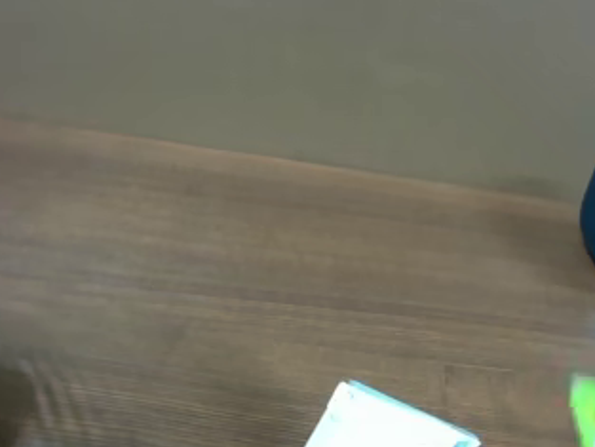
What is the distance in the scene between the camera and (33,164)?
56.7 cm

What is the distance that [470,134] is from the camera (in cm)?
59.5

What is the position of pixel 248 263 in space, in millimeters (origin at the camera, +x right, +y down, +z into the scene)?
(-36, 30, 460)

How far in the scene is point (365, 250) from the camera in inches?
19.39

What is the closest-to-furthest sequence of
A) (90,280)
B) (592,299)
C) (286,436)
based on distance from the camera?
(286,436), (90,280), (592,299)

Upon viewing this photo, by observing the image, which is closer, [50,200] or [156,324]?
[156,324]

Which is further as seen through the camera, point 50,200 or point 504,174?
point 504,174

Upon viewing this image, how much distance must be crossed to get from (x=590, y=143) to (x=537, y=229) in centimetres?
11.0

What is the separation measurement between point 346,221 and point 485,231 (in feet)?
0.407

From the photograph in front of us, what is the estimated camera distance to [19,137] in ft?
2.010

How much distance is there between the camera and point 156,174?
57.3 centimetres

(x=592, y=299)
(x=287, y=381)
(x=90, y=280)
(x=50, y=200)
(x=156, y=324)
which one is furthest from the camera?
(x=50, y=200)

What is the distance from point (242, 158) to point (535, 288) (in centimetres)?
30.5

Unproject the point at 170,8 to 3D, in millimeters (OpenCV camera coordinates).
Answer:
(-114, -194, 580)

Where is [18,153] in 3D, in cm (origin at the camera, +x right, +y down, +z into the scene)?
(-25.4, -6.3, 58.3)

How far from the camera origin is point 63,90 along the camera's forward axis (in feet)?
2.077

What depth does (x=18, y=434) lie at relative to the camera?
306mm

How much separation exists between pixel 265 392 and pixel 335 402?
5.5 cm

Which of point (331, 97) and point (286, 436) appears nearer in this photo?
point (286, 436)

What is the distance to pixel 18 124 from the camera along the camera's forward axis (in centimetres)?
63.9

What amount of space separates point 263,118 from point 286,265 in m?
0.207

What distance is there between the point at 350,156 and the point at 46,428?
1.310 feet

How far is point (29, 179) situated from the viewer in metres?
0.542
